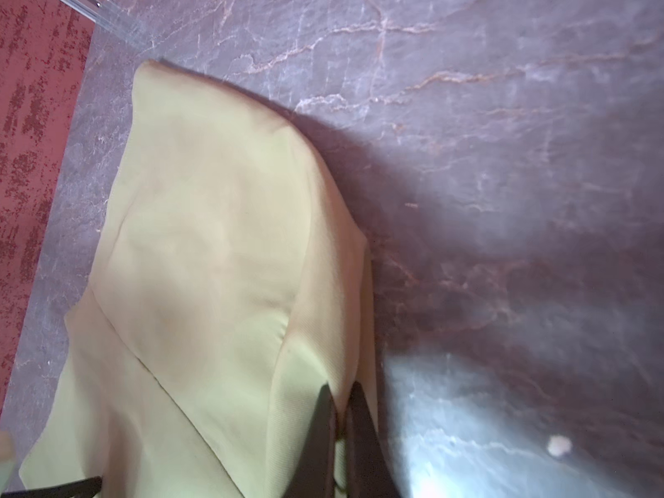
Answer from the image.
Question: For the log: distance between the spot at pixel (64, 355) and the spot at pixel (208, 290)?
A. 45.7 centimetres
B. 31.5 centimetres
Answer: B.

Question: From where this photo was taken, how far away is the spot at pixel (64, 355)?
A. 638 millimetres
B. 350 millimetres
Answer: B.

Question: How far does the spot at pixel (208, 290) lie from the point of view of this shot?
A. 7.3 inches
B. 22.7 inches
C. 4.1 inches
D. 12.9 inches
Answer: A.

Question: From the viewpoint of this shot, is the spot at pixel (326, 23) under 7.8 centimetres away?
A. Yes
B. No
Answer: B.

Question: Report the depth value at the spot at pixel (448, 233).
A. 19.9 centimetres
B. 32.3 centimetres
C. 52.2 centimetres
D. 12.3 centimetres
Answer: D.

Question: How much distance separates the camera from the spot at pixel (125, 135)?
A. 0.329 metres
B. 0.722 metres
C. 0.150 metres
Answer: A.

